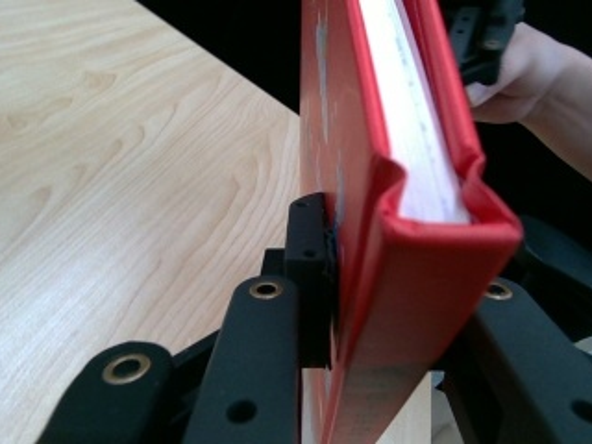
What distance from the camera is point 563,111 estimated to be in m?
0.322

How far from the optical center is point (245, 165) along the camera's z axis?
43.3 cm

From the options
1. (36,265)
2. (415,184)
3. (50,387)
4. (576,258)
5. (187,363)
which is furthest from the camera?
(576,258)

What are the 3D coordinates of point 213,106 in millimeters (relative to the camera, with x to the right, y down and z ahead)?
(-96, -136, 475)

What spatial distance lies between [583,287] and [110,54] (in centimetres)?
54.3

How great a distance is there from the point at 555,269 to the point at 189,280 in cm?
34.1

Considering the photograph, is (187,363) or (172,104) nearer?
(187,363)

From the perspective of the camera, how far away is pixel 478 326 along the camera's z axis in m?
0.066

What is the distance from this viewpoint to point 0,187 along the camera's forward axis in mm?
279

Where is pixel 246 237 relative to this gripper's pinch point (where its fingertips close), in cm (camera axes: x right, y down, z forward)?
(-5.9, 1.2, 25.4)

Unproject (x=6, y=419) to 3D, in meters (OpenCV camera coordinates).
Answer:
(-0.142, 0.097, 0.203)

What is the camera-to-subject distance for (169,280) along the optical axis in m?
0.298

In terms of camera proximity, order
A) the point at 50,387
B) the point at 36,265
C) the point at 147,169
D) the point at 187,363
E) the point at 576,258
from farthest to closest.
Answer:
1. the point at 576,258
2. the point at 147,169
3. the point at 36,265
4. the point at 50,387
5. the point at 187,363

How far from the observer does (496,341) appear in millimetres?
61

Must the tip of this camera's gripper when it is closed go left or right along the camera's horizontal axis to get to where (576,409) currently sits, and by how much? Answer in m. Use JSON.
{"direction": "right", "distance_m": 0.021}

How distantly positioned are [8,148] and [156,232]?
0.120m

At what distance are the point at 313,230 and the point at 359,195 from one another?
0.037m

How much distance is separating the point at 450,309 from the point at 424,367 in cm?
2.0

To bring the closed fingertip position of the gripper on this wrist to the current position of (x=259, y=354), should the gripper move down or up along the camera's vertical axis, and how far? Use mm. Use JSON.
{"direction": "down", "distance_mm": 18}

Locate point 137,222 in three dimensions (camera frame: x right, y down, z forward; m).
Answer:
(-0.122, 0.001, 0.317)

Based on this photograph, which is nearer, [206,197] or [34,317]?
[34,317]

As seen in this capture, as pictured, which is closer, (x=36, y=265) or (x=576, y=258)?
(x=36, y=265)

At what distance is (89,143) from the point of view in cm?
34.5

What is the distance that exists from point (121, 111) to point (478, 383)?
400mm

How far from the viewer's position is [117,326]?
0.258 metres

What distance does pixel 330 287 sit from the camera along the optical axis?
0.086 metres

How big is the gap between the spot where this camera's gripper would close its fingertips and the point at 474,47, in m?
0.165
